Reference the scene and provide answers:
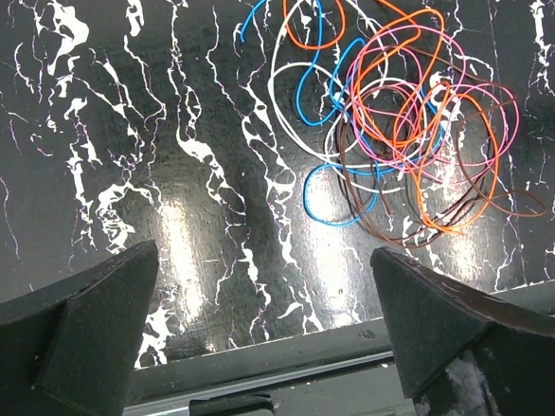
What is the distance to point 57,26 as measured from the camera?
0.956ft

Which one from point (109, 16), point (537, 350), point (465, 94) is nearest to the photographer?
point (537, 350)

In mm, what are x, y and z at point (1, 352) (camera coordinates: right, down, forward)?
(-46, 24, 60)

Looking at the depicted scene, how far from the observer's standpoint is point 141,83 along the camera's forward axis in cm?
29.9

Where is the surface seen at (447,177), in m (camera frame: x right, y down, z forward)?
(0.149, -0.026, 0.324)

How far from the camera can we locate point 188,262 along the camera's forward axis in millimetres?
311

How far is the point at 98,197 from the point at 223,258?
4.55 inches

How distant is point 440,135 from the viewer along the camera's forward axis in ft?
1.046

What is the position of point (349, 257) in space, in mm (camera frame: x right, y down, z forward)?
(62, 43, 321)

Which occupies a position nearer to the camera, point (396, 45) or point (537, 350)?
point (537, 350)

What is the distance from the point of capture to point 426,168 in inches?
12.65

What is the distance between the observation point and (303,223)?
1.037 ft

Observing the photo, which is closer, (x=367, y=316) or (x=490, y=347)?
(x=490, y=347)

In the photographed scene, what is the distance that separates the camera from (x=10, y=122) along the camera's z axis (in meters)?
0.293

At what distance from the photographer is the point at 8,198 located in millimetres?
296

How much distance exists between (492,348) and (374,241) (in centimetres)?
25.2

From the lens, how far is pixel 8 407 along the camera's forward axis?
6.5cm

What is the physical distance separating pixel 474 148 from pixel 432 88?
6.5 centimetres

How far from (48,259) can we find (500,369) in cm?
32.8

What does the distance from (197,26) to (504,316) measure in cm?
30.2

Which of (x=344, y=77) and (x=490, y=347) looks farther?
(x=344, y=77)

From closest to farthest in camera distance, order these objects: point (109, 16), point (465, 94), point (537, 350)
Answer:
point (537, 350), point (109, 16), point (465, 94)

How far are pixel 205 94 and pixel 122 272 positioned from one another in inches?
8.82
